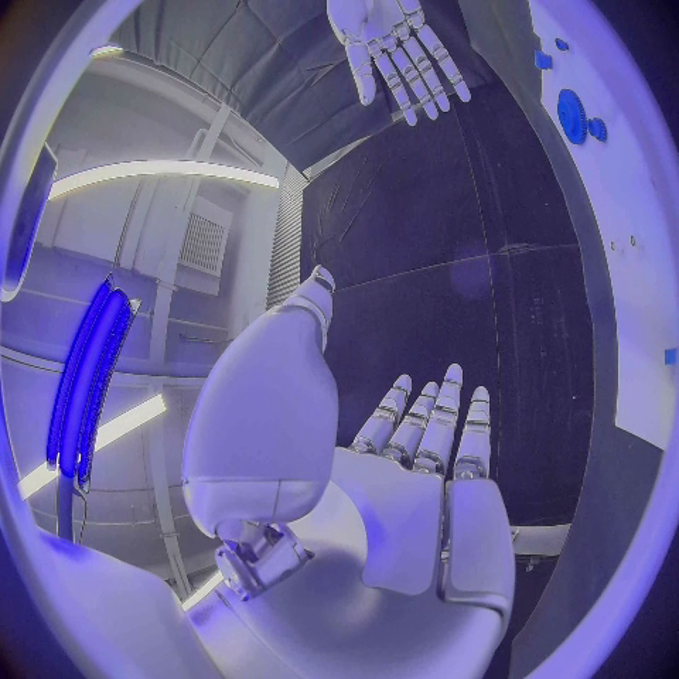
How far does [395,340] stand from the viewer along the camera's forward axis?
29.20 inches

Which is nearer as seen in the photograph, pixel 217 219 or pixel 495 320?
pixel 495 320

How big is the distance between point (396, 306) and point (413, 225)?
29.5cm

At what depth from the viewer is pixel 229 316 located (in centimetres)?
183.4

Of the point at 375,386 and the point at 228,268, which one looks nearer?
the point at 375,386

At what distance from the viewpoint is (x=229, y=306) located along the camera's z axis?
184.7cm

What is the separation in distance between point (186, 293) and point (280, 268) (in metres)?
1.11

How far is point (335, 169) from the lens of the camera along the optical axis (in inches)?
43.44

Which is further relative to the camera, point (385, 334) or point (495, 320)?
point (385, 334)

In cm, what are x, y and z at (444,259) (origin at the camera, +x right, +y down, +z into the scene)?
(38.2, -24.6, 63.9)

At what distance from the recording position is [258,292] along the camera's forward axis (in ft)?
5.45

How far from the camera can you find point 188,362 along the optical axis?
152.2cm

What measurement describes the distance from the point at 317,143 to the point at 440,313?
47.71 inches

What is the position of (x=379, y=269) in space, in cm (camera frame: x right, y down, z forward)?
(16.6, -26.0, 83.7)

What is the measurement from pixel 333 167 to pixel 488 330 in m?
1.24

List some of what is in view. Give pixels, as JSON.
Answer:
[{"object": "disc", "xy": [572, 113]}]

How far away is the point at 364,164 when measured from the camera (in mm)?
949

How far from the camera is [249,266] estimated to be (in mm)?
1796
